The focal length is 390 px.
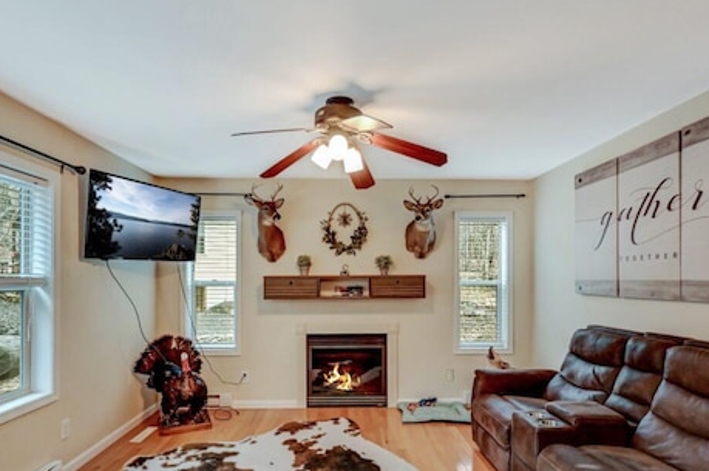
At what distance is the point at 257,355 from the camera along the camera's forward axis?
4301 mm

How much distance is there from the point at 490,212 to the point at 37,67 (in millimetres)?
4123

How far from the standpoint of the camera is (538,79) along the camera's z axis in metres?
2.32

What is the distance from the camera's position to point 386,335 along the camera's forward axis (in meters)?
4.39

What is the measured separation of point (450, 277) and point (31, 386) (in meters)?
3.90

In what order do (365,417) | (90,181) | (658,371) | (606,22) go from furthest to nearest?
(365,417) > (90,181) > (658,371) > (606,22)

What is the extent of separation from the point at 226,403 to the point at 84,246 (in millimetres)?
2245

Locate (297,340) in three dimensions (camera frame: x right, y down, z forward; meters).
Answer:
(-0.66, 1.23, 4.35)

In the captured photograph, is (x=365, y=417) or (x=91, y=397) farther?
(x=365, y=417)

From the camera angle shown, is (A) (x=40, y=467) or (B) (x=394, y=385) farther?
(B) (x=394, y=385)

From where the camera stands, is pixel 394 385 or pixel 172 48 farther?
pixel 394 385

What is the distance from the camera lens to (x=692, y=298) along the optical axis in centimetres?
242

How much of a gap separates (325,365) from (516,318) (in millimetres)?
2290

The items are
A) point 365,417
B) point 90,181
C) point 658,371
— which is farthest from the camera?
point 365,417

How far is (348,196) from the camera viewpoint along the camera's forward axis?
4.55 m

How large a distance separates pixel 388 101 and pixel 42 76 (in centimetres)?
197

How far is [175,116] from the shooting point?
2.81 metres

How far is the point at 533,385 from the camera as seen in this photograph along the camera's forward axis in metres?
3.22

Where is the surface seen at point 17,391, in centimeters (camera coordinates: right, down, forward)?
(-227, 106, 250)

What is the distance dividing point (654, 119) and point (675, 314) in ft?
4.50

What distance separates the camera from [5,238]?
2.47m

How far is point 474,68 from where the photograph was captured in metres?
2.20

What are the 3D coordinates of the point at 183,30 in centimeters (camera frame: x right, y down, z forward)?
(-78, -92, 187)
